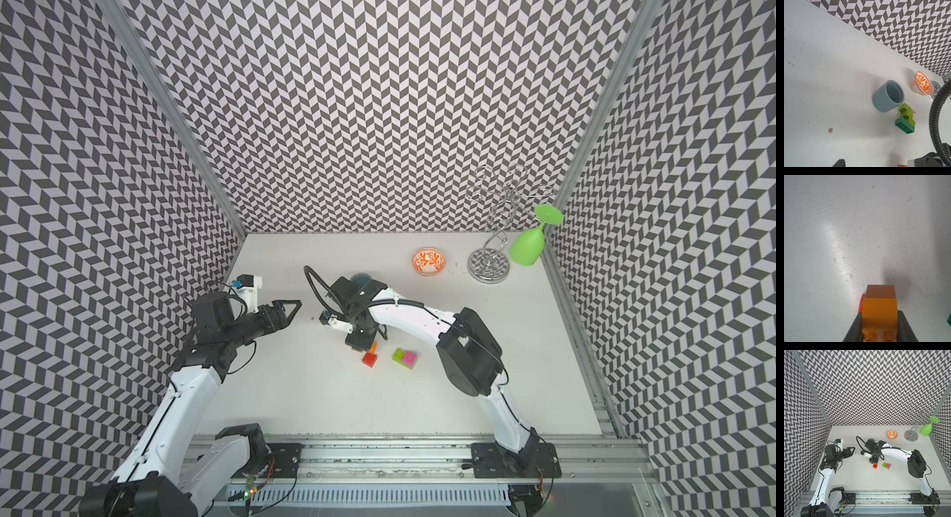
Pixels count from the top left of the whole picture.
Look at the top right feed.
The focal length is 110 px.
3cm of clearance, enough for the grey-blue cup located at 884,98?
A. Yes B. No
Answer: B.
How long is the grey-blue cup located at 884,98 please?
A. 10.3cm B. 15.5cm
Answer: A.
